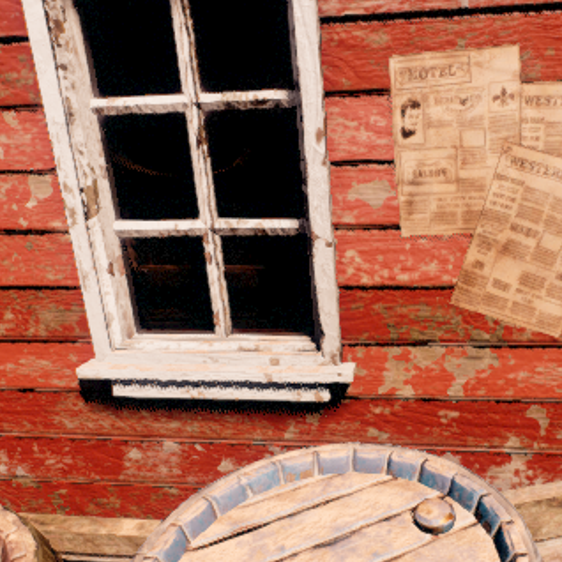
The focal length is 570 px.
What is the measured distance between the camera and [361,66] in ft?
5.79

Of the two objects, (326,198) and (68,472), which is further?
(68,472)

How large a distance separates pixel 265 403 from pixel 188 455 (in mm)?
424

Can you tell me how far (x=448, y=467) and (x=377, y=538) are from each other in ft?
0.62

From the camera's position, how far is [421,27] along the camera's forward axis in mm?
1688

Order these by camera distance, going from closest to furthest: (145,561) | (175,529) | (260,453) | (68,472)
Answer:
(145,561) → (175,529) → (260,453) → (68,472)

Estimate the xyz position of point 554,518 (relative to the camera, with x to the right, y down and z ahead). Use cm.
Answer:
(73, 64, 138)

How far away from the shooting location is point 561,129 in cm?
161

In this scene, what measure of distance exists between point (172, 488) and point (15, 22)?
180 cm

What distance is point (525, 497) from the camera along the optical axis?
1.39 metres

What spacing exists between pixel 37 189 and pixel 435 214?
1423mm

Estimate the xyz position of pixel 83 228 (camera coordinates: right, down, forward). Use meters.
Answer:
(-0.66, -0.18, 2.18)

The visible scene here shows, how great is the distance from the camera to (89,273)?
7.31 feet

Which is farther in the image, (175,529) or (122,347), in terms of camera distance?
(122,347)

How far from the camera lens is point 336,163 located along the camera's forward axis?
1877 millimetres

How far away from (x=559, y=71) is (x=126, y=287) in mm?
1712

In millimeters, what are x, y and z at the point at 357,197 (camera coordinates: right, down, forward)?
(270, -279, 1882)

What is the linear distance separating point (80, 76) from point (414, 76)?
1.14 metres

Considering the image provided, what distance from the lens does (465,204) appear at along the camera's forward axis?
1758 mm

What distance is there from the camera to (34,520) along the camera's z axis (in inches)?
105

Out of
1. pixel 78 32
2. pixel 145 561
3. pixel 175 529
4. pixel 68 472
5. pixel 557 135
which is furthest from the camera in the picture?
pixel 68 472

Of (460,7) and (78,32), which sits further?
(78,32)

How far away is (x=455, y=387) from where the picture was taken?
1.95 meters
